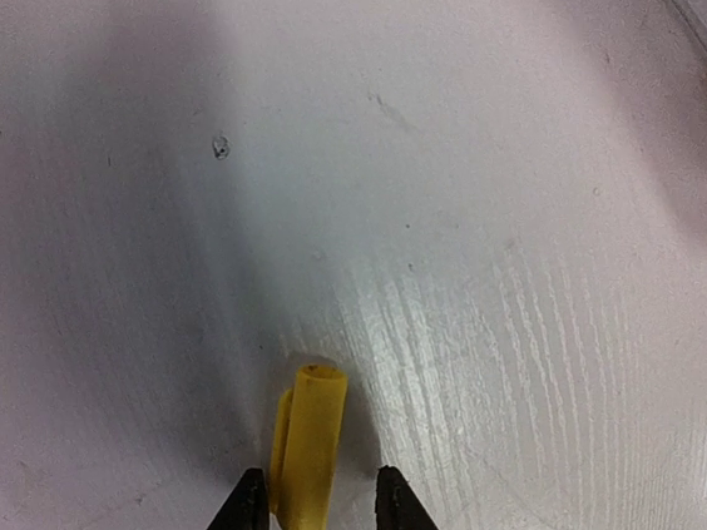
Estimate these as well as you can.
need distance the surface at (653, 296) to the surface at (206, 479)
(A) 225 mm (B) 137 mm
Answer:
B
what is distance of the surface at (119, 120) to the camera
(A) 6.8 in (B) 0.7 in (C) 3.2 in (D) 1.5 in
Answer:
C
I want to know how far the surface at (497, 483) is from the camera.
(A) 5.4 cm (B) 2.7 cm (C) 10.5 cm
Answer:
C
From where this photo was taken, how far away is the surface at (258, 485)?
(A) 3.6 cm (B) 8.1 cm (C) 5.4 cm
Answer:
B
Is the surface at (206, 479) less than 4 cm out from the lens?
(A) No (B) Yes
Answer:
A
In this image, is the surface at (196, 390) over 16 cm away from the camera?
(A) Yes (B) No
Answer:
B
